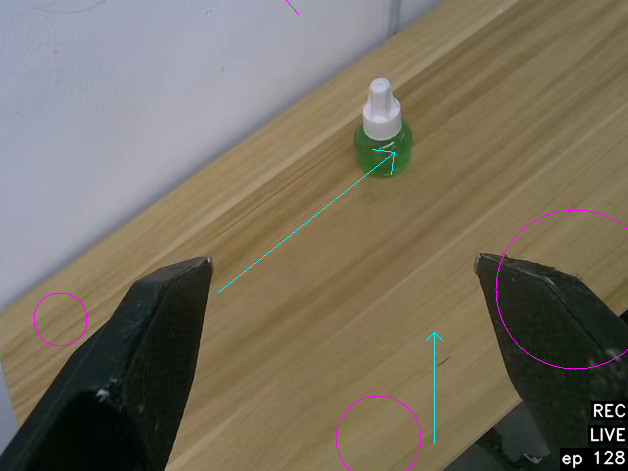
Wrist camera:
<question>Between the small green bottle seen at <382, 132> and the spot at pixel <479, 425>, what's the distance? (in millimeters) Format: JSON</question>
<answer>{"answer_mm": 200}</answer>
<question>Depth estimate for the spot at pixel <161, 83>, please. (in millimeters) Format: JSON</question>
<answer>{"answer_mm": 294}</answer>
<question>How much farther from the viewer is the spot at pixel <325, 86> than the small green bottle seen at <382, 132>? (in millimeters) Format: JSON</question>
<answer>{"answer_mm": 116}</answer>
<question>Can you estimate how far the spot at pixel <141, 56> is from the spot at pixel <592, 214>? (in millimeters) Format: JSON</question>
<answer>{"answer_mm": 336}</answer>
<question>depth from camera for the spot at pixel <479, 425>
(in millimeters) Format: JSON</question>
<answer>{"answer_mm": 235}</answer>
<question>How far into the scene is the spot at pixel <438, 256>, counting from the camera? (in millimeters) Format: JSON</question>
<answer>{"answer_mm": 286}</answer>
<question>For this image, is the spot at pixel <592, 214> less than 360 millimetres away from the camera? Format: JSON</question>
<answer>{"answer": true}</answer>
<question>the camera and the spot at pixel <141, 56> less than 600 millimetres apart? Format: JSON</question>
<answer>{"answer": true}</answer>
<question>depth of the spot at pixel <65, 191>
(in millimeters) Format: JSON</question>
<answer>{"answer_mm": 306}</answer>
